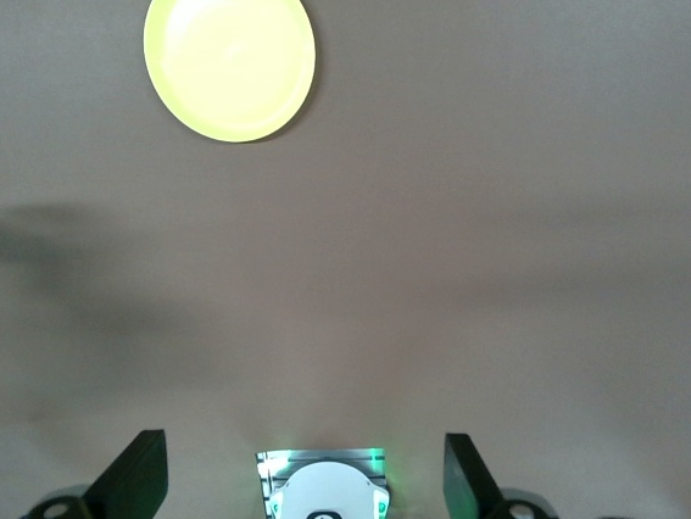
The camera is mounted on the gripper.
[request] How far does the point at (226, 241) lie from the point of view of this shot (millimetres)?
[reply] About 603 millimetres.
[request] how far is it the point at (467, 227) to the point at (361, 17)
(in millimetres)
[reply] About 271 millimetres apart.
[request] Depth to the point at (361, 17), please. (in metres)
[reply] Estimated at 0.517 metres.
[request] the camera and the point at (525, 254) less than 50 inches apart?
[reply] Yes
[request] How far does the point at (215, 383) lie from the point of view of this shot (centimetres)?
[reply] 67.4 centimetres from the camera.
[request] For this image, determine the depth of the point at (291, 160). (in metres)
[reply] About 0.569 metres.
